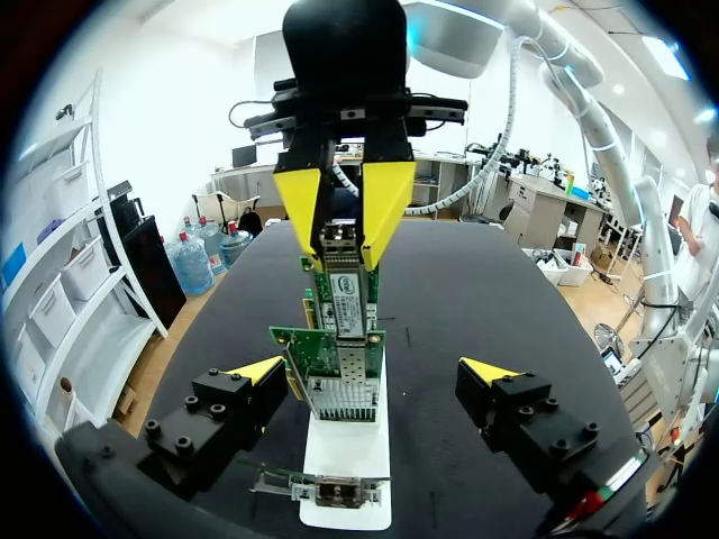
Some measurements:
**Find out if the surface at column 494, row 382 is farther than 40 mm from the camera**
yes

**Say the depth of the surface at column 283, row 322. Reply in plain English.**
Roughly 324 mm.

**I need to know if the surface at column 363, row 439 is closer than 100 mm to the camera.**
no

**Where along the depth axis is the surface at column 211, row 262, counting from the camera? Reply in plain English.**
Roughly 1590 mm.

